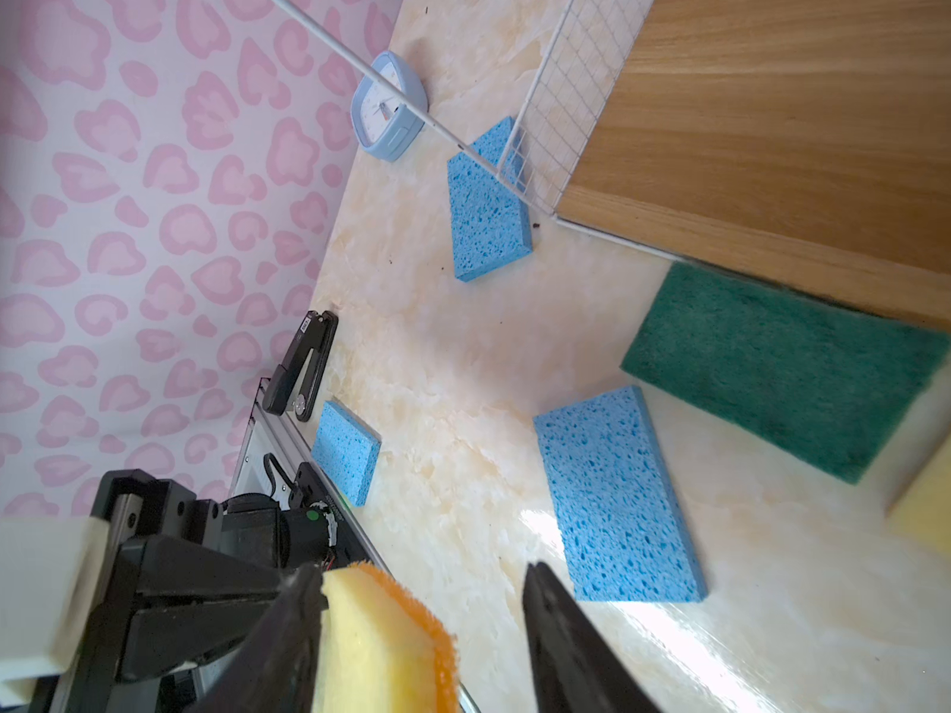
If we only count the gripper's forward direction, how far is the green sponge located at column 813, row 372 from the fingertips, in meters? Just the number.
0.109
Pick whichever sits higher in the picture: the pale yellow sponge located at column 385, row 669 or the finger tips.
the finger tips
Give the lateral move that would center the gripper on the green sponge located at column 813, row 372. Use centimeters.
right 19.0
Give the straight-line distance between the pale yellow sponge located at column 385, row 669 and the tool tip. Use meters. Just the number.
0.024
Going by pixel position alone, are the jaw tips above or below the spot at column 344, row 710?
above
